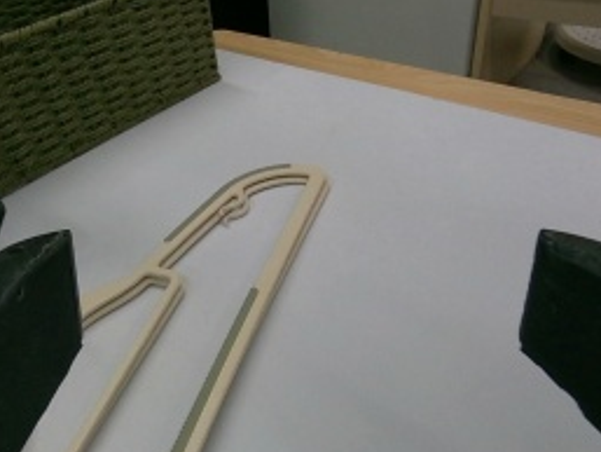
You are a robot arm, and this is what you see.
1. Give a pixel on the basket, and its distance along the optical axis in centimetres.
column 50, row 45, 39.5 cm
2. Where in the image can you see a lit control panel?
not in view
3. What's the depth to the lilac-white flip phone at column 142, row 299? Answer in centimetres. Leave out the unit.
not visible
